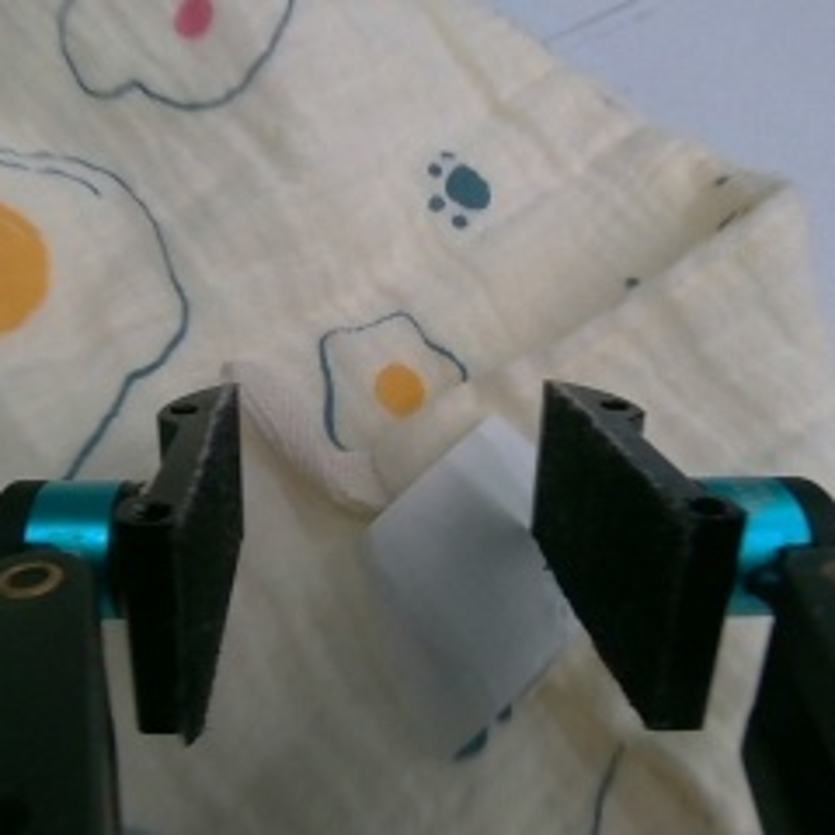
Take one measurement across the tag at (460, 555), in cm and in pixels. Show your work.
Physical span: about 3.6 cm
Endpoints: (440, 461), (495, 720)
Apparent span = sqrt((495 - 440)^2 + (720 - 461)^2) = 265 px
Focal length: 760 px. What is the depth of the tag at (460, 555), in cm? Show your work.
Distance from the camera = focal length * physical span / apparent span = 760 * 3.6 / 265 = 10.3 cm
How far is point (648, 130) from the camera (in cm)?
17.3
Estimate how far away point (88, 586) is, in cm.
6.5
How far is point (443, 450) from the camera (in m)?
0.11
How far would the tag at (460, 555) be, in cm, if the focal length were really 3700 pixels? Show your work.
Distance from the camera = focal length * physical span / apparent span = 3700 * 3.6 / 265 = 50.3 cm
